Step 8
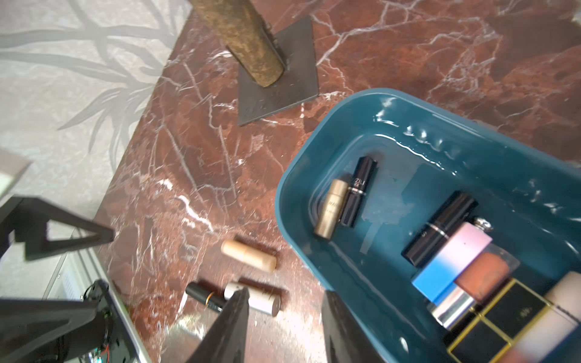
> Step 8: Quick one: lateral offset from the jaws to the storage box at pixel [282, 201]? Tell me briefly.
About 0.2 centimeters left.
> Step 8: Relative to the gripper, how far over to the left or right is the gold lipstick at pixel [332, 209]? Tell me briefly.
Looks like 5.3 centimeters right.
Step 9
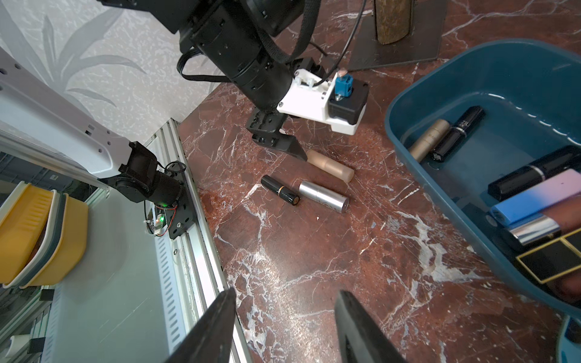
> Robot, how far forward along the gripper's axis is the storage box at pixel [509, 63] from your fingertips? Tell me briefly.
The storage box at pixel [509, 63]: 20.5 centimeters.
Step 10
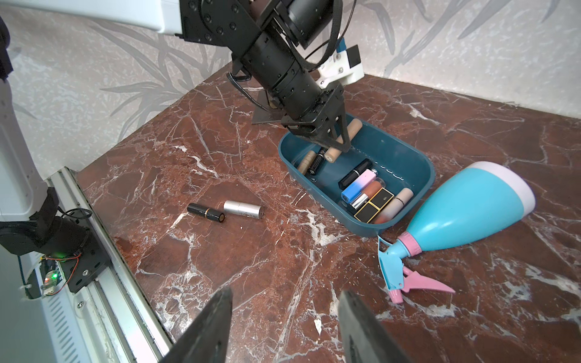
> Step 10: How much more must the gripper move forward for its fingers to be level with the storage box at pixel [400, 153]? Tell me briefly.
27.8 centimeters in the pointing direction.
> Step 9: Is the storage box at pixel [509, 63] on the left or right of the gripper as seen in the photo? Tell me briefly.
Right!
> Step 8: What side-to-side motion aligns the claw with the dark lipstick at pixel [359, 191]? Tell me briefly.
8.1 centimeters right, approximately.
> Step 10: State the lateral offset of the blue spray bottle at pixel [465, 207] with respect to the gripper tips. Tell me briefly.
That's 23.2 centimeters right.
